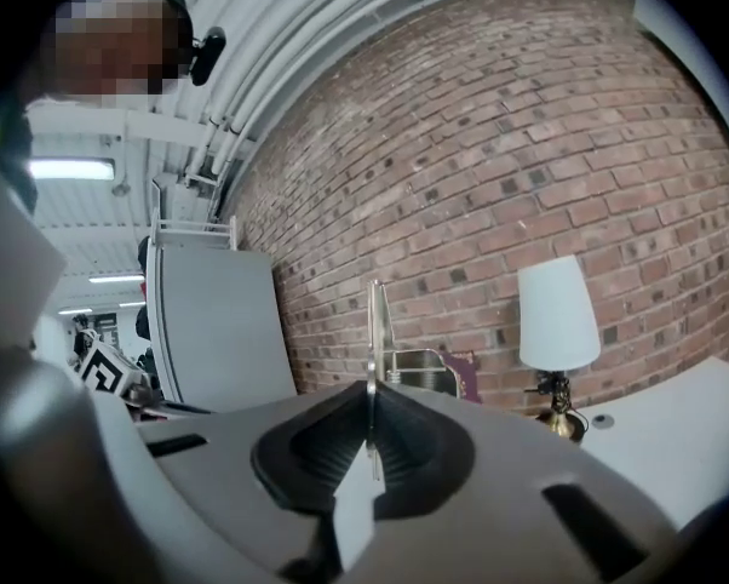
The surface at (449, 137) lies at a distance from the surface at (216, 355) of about 43 in.
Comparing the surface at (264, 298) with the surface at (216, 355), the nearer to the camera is the surface at (216, 355).
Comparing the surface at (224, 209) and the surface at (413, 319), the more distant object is the surface at (224, 209).
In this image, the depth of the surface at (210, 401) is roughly 20 in.
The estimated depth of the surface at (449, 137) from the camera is 16 in.
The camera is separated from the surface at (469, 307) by 17 in.
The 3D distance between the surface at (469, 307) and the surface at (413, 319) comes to 6 in.
